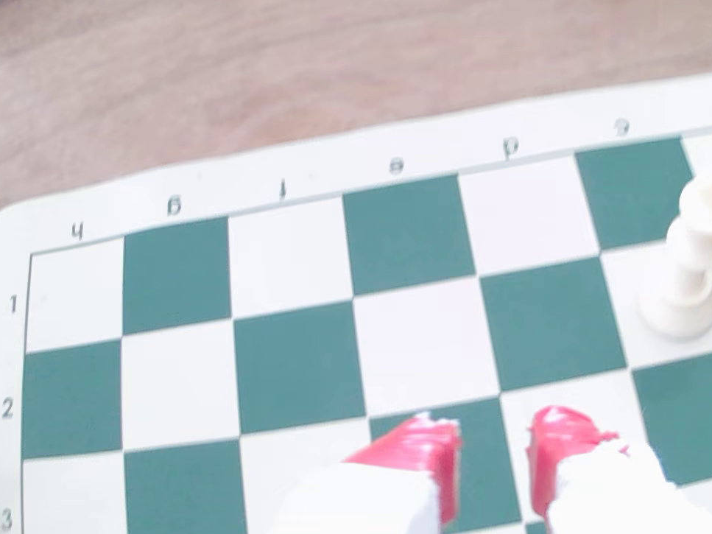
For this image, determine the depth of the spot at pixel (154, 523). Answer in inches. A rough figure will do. 10 in from the camera.
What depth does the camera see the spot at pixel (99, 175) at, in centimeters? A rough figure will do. I'd estimate 31 cm.
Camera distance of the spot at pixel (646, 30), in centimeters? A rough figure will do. I'd say 31 cm.
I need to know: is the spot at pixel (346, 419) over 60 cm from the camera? No
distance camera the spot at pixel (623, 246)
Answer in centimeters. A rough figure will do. That's 27 cm.
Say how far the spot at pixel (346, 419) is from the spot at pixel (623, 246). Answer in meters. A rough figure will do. Looks like 0.10 m.
